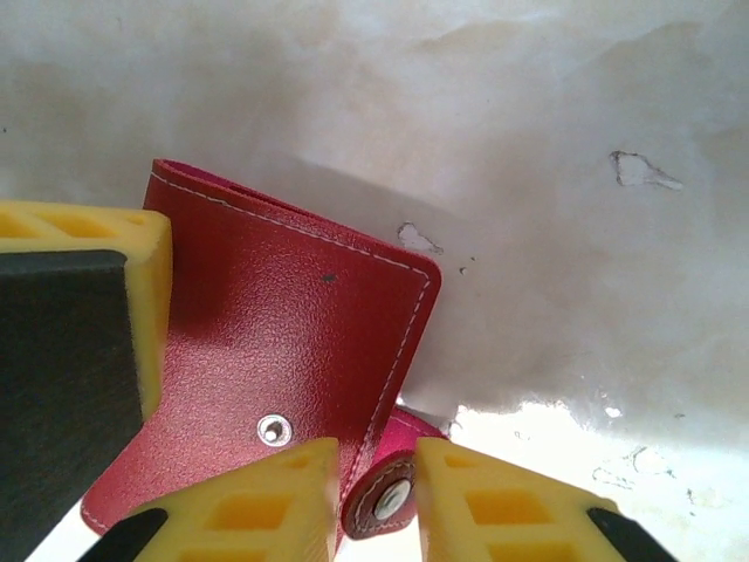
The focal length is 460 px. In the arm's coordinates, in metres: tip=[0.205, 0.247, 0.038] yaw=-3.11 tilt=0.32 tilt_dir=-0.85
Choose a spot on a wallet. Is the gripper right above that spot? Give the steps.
Wallet: at (300, 313)
Going straight down, the gripper lands at: (391, 421)
Offset right in the image ≈ -0.020 m
Offset up in the image ≈ 0.027 m
Image right, in the arm's axes = (cos(yaw), sin(yaw)) = (cos(-3.11), sin(-3.11)) = (-1.000, -0.032)
Image up, in the arm's axes = (-sin(yaw), cos(yaw)) = (0.032, -1.000)
Move = offset right · image right + offset up · image up = -0.020 · (-1.000, -0.032) + 0.027 · (0.032, -1.000) = (0.021, -0.026) m
New position = tip + move = (0.205, 0.247) + (0.021, -0.026) = (0.226, 0.221) m
Length of the move = √(0.021² + (-0.026)²) = 0.033 m
Lined up (within 0.02 m)? 0.033 ≥ 0.02, so no
